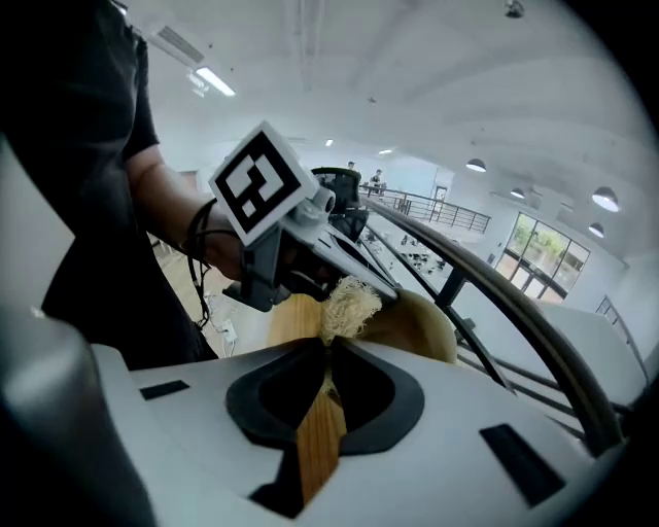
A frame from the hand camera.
Guess how far the surface at (213, 144) is from the lens.
[A] 3.3 metres
[B] 1.2 metres
[C] 2.0 metres
Answer: [A] 3.3 metres
Give an estimate of the distance between the surface at (457, 181) and the surface at (305, 119).
[A] 5.3 metres
[B] 3.4 metres
[C] 2.2 metres
Answer: [A] 5.3 metres
Distance from the surface at (412, 131) to the surface at (336, 135)?
[A] 1.0 metres
[B] 2.1 metres
Answer: [B] 2.1 metres
Find the distance between the surface at (305, 119) and the camera.
[A] 5.7 metres
[B] 3.1 metres
Answer: [B] 3.1 metres
Which has more distance from the camera: the surface at (330, 184) or the surface at (336, 135)?
[A] the surface at (336, 135)
[B] the surface at (330, 184)
Answer: [A] the surface at (336, 135)
What's the depth of the surface at (252, 210) in this frame? (Unit: metres) A rough figure will do.
Answer: 0.1 metres.
Let me check the distance from the surface at (330, 184) to the surface at (252, 210).
[A] 1.1 metres
[B] 0.4 metres
[C] 0.7 metres
Answer: [C] 0.7 metres
The surface at (412, 131) or the surface at (457, 181), farther from camera?
[A] the surface at (412, 131)
[B] the surface at (457, 181)
Answer: [B] the surface at (457, 181)
